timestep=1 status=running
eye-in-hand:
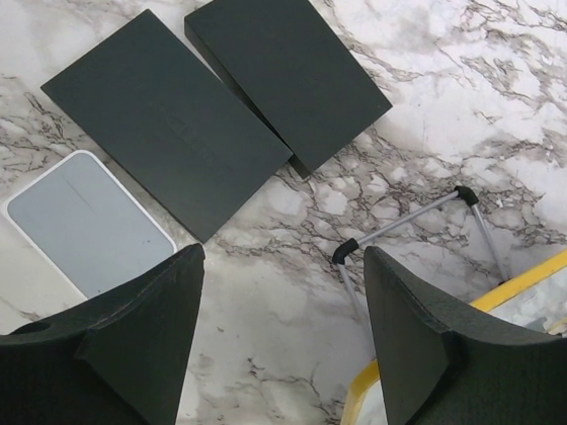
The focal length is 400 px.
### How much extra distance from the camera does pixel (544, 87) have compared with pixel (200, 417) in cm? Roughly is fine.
11 centimeters.

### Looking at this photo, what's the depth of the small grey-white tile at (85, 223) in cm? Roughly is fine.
28 centimeters.

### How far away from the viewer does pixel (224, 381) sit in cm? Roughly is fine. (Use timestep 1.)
30 centimeters.

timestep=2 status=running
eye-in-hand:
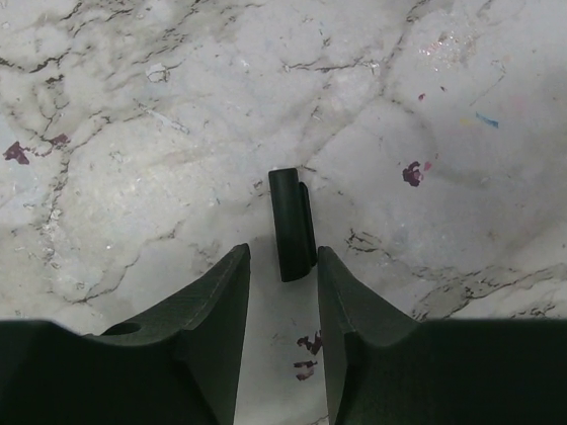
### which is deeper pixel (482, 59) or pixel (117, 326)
Pixel (482, 59).

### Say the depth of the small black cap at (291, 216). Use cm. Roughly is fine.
15 centimeters.

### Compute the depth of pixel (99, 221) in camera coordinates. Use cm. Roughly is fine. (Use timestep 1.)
28 centimeters.

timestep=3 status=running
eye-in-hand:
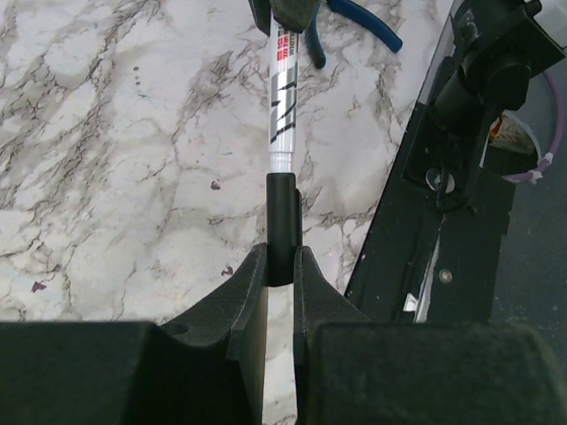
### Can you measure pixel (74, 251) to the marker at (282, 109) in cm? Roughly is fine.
24 centimeters.

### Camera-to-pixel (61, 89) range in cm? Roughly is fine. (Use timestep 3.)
37 centimeters.

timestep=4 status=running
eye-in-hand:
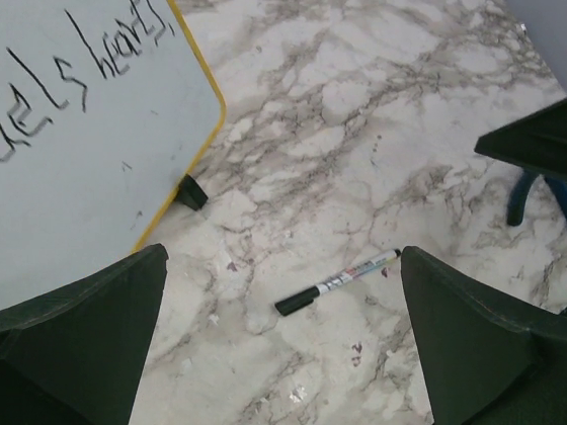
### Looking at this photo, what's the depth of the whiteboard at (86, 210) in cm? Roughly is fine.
26 centimeters.

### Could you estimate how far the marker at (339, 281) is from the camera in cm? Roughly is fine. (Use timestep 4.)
37 centimeters.

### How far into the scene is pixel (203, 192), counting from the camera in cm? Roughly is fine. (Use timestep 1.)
30 centimeters.

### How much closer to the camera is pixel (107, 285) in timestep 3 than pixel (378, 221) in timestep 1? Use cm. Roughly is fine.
5 centimeters.

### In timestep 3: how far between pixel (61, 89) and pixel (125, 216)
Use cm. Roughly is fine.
15 centimeters.

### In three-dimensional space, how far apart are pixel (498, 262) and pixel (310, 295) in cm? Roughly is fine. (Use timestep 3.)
33 centimeters.

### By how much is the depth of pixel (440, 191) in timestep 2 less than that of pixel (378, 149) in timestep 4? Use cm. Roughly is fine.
29 centimeters.

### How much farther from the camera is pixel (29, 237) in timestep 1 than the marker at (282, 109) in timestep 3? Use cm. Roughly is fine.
13 centimeters.

